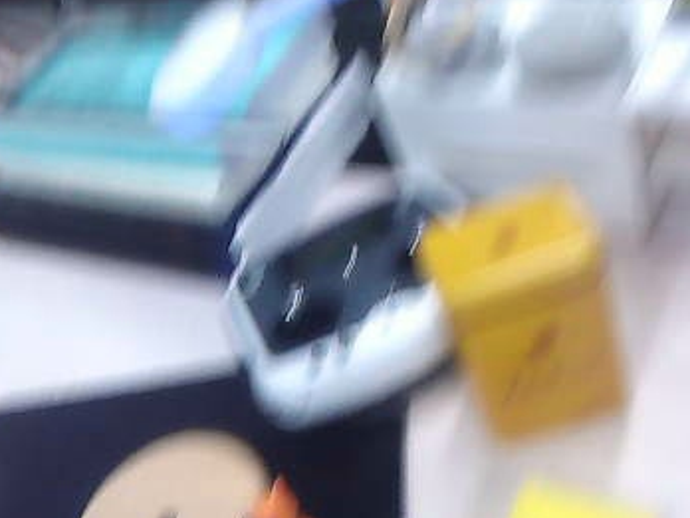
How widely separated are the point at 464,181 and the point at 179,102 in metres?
0.269

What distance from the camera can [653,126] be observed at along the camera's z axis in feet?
1.677

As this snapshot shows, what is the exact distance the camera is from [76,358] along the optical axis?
26.80 inches

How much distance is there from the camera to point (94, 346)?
0.684 m

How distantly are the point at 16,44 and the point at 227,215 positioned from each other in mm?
580

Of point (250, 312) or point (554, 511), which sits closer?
point (554, 511)

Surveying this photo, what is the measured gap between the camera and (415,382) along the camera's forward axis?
54.2cm

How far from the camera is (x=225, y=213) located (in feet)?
2.183

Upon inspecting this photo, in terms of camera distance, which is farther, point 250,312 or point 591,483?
point 250,312

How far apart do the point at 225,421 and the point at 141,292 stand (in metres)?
0.168

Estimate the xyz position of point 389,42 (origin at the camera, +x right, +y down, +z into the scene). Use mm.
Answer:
(29, -138, 576)

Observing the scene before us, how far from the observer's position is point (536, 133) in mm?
556

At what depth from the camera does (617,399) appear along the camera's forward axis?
494mm

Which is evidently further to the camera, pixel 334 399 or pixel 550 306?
pixel 334 399

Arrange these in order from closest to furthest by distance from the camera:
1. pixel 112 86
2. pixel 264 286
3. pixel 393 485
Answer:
1. pixel 393 485
2. pixel 264 286
3. pixel 112 86

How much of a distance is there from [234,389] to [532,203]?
255 mm

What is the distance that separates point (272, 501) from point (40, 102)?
1.605ft

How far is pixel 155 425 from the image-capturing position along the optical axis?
0.603 meters

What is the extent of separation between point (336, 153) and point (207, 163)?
0.120 meters

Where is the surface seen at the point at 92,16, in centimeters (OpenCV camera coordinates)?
(-24.0, -23.0, 86.6)

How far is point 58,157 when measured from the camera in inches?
28.91

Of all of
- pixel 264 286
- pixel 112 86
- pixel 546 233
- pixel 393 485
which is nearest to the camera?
pixel 546 233

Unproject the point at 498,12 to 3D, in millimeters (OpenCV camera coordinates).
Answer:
(95, -152, 554)
